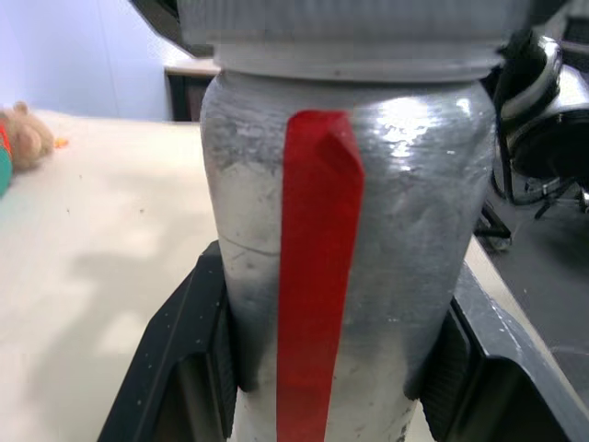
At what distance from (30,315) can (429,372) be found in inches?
11.45

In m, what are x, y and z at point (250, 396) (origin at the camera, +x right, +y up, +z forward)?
(-0.009, -0.035, 0.072)

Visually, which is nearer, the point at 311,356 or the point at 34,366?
the point at 311,356

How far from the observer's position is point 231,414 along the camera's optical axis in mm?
70

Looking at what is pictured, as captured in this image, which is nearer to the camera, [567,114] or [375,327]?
[375,327]

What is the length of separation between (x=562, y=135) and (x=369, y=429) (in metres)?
0.274

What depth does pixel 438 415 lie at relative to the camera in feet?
0.219

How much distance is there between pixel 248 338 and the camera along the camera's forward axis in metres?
0.066

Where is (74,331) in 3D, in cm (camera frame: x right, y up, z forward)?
(-15.4, -7.6, 25.2)

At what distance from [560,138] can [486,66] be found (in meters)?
0.261

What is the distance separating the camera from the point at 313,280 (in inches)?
2.18

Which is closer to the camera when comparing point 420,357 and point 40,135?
point 420,357

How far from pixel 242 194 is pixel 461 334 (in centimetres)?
4.3

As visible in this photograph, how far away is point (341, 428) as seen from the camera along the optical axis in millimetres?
69

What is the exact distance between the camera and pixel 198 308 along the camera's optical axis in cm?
6.4

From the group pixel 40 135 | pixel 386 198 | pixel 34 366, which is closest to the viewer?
pixel 386 198

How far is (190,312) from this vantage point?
6.3cm

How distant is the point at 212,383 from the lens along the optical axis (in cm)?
6.0

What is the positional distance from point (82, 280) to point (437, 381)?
301 millimetres

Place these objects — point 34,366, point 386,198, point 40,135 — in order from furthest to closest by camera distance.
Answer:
point 40,135 > point 34,366 > point 386,198

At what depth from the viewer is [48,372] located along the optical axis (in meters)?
0.225

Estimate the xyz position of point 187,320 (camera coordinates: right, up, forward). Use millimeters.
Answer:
(-18, -17, 62)
